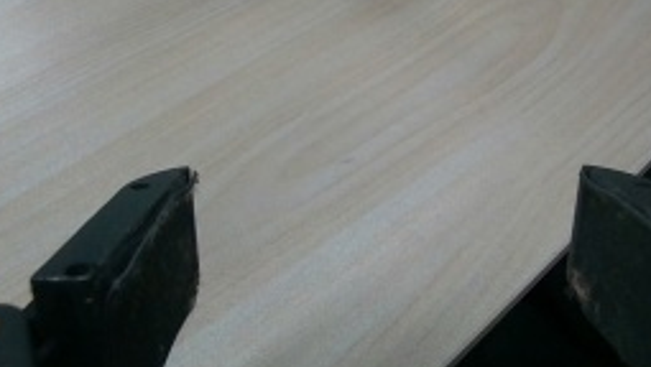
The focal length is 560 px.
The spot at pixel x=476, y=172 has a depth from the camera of 15.9 cm.
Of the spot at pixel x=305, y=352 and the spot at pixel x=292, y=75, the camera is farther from the spot at pixel x=292, y=75.
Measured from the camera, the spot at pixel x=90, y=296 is 6.5 cm away.
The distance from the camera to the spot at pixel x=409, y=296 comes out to 13.7 cm.
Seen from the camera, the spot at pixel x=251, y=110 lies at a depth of 17.2 cm.
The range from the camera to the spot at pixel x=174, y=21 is 19.6 cm.
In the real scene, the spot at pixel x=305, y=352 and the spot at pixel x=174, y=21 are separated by 12.7 cm, point to point.
